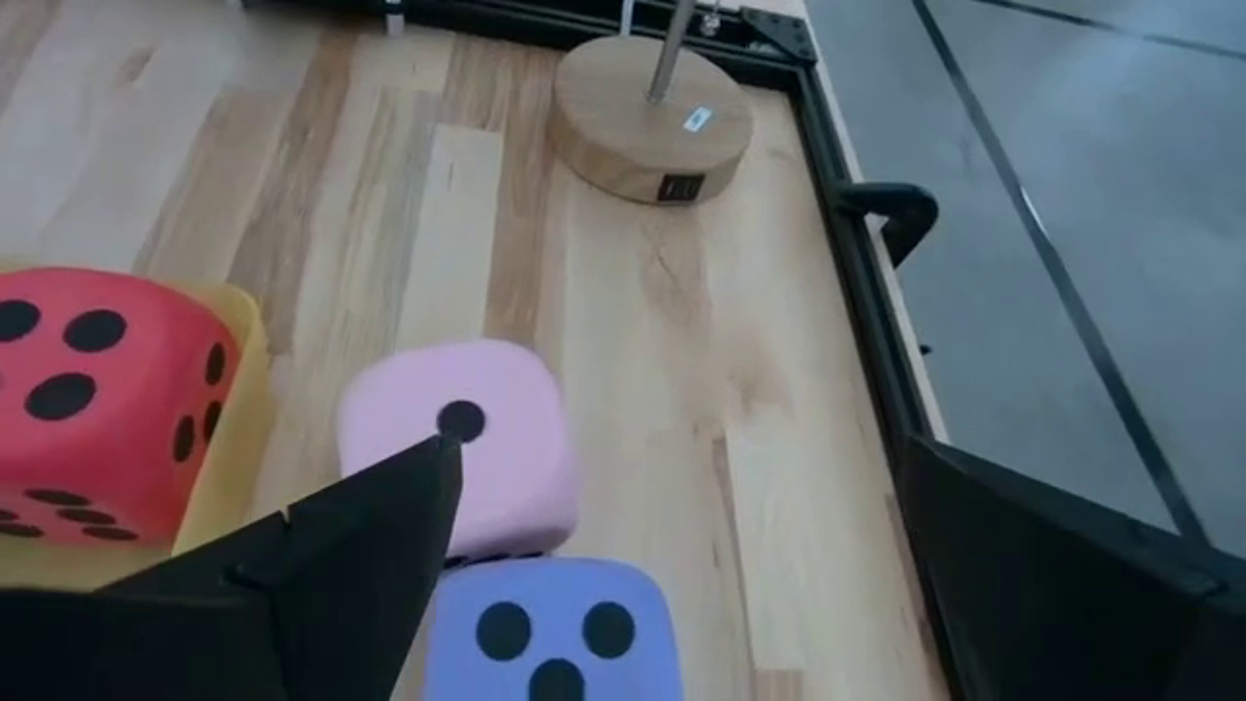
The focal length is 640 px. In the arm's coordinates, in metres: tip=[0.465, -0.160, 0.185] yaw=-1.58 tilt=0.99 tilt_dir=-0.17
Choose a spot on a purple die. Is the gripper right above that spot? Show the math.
Purple die: at (551, 624)
Where the gripper would land: (576, 610)
Offset right in the picture ≈ -0.007 m
Offset up in the picture ≈ -0.004 m
Picture right, in the arm's axes = (cos(yaw), sin(yaw)) = (cos(-1.58), sin(-1.58)) = (-0.009, -1.000)
Picture up, in the arm's axes = (-sin(yaw), cos(yaw)) = (1.000, -0.009)
Move = offset right · picture right + offset up · picture up = -0.007 · (-0.009, -1.000) + (-0.004) · (1.000, -0.009) = (-0.004, 0.007) m
Goal = tip + move = (0.465, -0.160) + (-0.004, 0.007) = (0.461, -0.153) m
Length of the move = √((-0.004)² + 0.007²) = 0.008 m
Lined up (within 0.02 m)? 0.008 < 0.02, so yes
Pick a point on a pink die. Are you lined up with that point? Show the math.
Pink die: at (474, 390)
Where the gripper would land: (576, 610)
Offset right in the picture ≈ -0.042 m
Offset up in the picture ≈ 0.075 m
Picture right, in the arm's axes = (cos(yaw), sin(yaw)) = (cos(-1.58), sin(-1.58)) = (-0.009, -1.000)
Picture up, in the arm's axes = (-sin(yaw), cos(yaw)) = (1.000, -0.009)
Move = offset right · picture right + offset up · picture up = -0.042 · (-0.009, -1.000) + 0.075 · (1.000, -0.009) = (0.075, 0.041) m
Goal = tip + move = (0.465, -0.160) + (0.075, 0.041) = (0.540, -0.119) m
Length of the move = √(0.075² + 0.041²) = 0.085 m
Lined up (within 0.02 m)? 0.085 ≥ 0.02, so no
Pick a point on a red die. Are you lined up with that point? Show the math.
Red die: at (119, 353)
Where the gripper would land: (576, 610)
Offset right in the picture ≈ -0.157 m
Offset up in the picture ≈ 0.072 m
Picture right, in the arm's axes = (cos(yaw), sin(yaw)) = (cos(-1.58), sin(-1.58)) = (-0.009, -1.000)
Picture up, in the arm's axes = (-sin(yaw), cos(yaw)) = (1.000, -0.009)
Move = offset right · picture right + offset up · picture up = -0.157 · (-0.009, -1.000) + 0.072 · (1.000, -0.009) = (0.073, 0.156) m
Goal = tip + move = (0.465, -0.160) + (0.073, 0.156) = (0.538, -0.004) m
Length of the move = √(0.073² + 0.156²) = 0.172 m
Lined up (within 0.02 m)? 0.172 ≥ 0.02, so no
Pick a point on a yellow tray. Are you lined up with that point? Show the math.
Yellow tray: at (41, 563)
Where the gripper would land: (576, 610)
Offset right in the picture ≈ -0.194 m
Offset up in the picture ≈ 0.024 m
Picture right, in the arm's axes = (cos(yaw), sin(yaw)) = (cos(-1.58), sin(-1.58)) = (-0.009, -1.000)
Picture up, in the arm's axes = (-sin(yaw), cos(yaw)) = (1.000, -0.009)
Move = offset right · picture right + offset up · picture up = -0.194 · (-0.009, -1.000) + 0.024 · (1.000, -0.009) = (0.026, 0.194) m
Goal = tip + move = (0.465, -0.160) + (0.026, 0.194) = (0.491, 0.034) m
Length of the move = √(0.026² + 0.194²) = 0.196 m
Lined up (within 0.02 m)? 0.196 ≥ 0.02, so no
